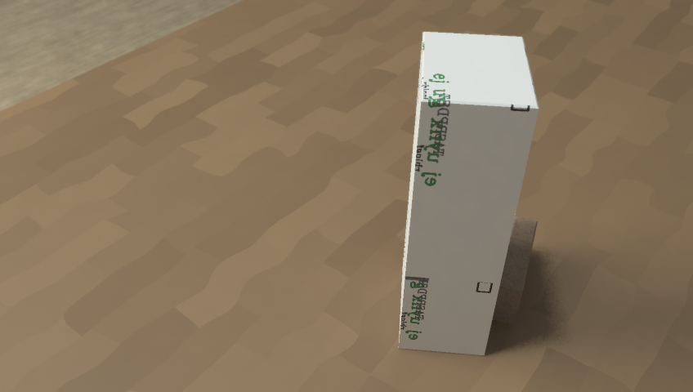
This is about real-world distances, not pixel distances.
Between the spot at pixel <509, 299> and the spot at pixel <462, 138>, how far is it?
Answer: 13.3 cm.
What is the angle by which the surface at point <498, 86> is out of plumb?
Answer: 90 deg.
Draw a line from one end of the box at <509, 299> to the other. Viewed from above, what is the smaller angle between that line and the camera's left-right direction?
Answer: 70 deg.
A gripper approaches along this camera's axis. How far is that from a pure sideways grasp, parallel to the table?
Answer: 39 deg.
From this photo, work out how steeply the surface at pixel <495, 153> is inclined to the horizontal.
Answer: 90 deg.
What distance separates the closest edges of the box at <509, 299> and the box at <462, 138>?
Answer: 0.5 cm.
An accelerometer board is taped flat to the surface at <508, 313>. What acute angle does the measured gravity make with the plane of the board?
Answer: 0 deg.
